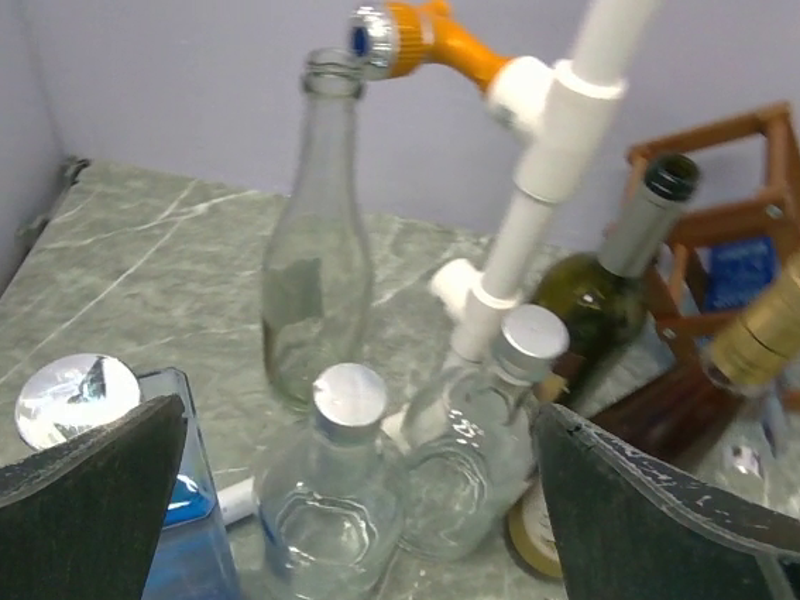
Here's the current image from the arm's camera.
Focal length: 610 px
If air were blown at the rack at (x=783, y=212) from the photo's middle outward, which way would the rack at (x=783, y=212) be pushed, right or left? right
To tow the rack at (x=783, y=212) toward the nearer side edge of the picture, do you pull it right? yes
